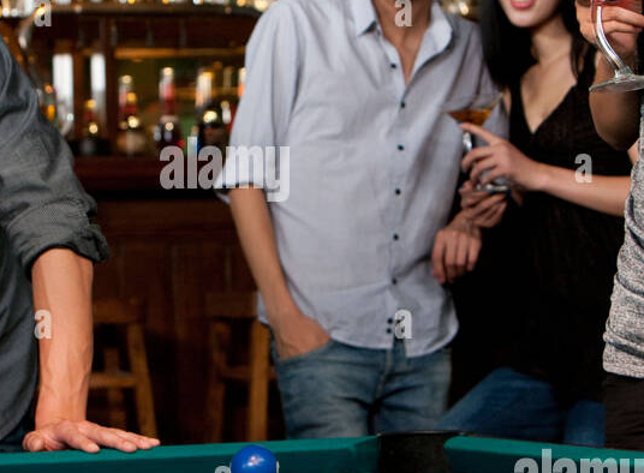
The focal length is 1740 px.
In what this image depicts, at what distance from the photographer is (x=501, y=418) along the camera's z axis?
3.38 m

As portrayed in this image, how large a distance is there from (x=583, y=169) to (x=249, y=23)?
12.6 feet

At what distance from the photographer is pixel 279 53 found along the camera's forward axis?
12.6 feet

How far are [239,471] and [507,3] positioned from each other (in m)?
1.66

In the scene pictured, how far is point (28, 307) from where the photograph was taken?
318cm

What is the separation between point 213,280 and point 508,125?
8.40 feet

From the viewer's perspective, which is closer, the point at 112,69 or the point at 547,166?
the point at 547,166

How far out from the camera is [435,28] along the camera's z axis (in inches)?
157

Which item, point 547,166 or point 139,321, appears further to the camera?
point 139,321

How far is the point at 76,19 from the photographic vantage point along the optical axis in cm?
690

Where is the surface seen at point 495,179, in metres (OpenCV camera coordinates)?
(0.35, -0.12, 3.54)

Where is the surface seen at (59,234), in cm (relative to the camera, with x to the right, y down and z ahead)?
(-42, 0, 277)

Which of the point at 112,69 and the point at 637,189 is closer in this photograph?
the point at 637,189

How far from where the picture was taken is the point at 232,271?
20.3ft

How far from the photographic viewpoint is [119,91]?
285 inches

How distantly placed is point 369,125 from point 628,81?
4.74 feet

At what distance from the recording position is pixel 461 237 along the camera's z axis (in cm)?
375

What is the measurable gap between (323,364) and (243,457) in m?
1.46

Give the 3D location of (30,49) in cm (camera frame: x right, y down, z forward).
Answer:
(-116, -75, 689)

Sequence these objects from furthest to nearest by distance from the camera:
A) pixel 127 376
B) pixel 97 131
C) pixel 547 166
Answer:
pixel 97 131 > pixel 127 376 > pixel 547 166

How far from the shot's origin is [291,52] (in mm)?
3849

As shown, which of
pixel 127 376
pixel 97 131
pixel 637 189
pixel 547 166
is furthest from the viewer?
pixel 97 131

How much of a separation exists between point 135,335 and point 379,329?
1.82 meters
